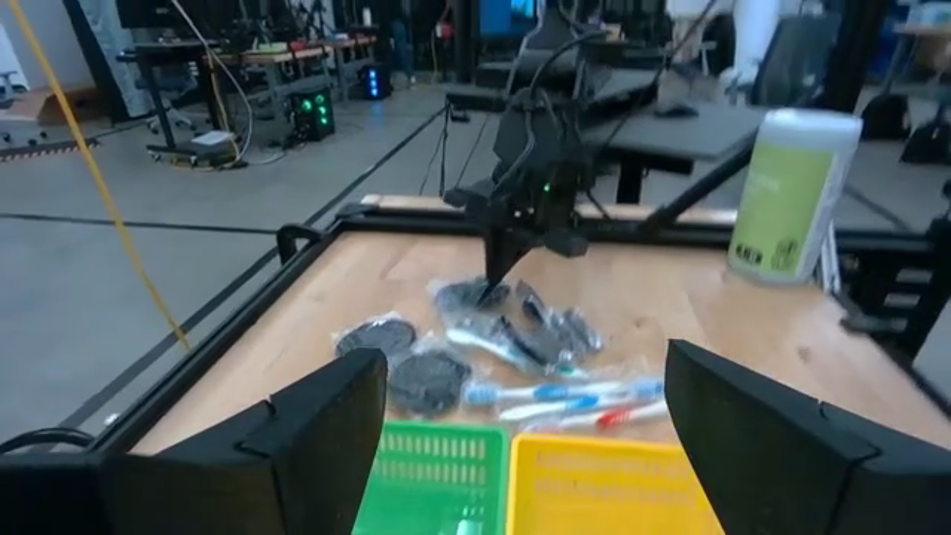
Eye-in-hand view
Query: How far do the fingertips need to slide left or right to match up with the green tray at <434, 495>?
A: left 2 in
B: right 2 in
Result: A
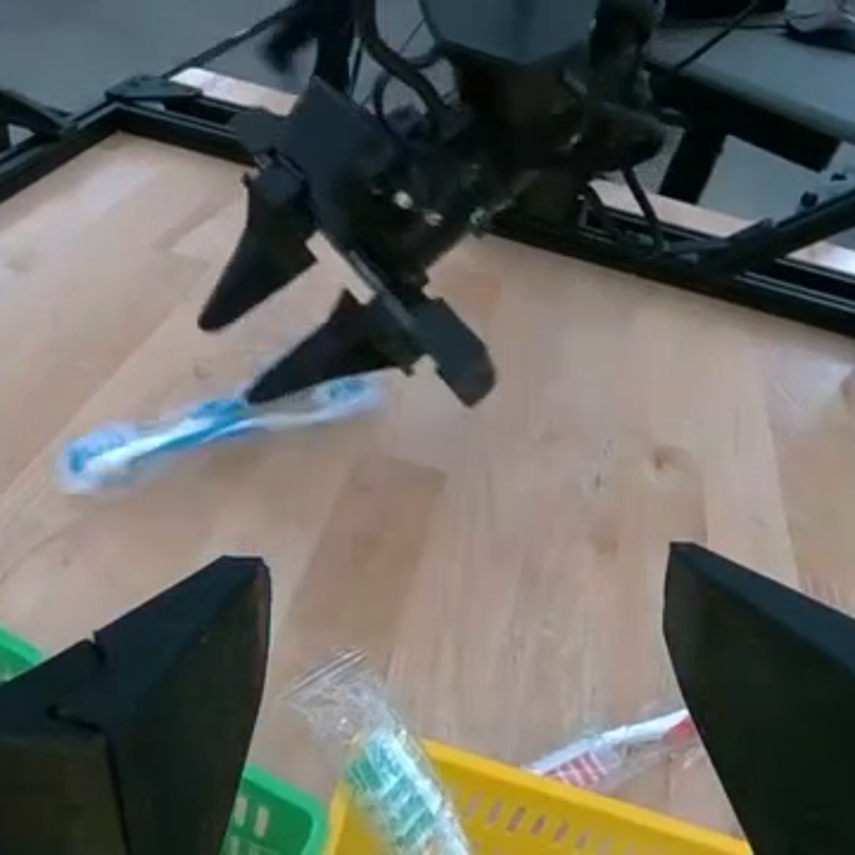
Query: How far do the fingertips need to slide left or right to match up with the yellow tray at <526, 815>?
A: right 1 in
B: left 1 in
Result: A
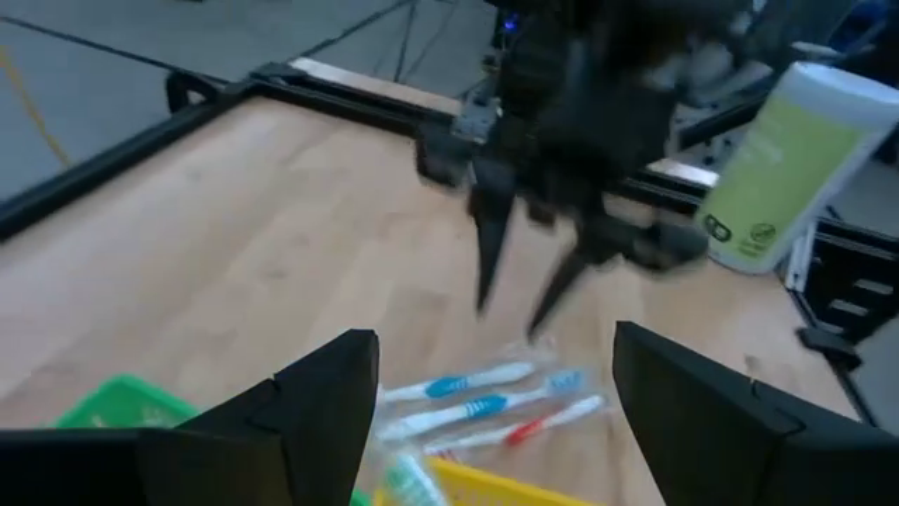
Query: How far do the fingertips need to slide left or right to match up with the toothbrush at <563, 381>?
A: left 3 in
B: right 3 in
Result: B
